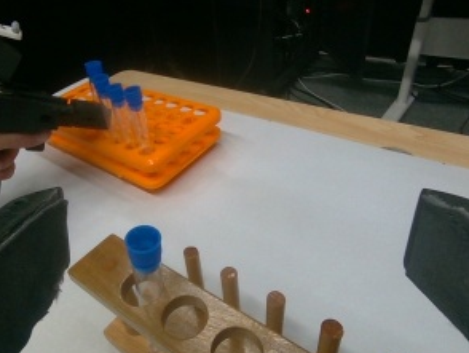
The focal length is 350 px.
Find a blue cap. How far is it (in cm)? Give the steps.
Position in the image: (142, 235)
Opposite edges: (142, 226), (142, 272)
Apparent span = 272 - 226 = 46 px
Physical span: about 2.1 cm
Distance from the camera = focal length * physical span / apparent span = 350 * 2.1 / 46 = 16.0 cm
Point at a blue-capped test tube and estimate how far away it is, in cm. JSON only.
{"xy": [131, 91], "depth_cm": 30.8}
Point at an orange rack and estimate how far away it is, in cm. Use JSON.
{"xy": [182, 120], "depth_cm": 39.7}
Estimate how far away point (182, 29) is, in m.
1.639
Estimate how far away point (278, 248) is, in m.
0.298
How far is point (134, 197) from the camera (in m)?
0.376
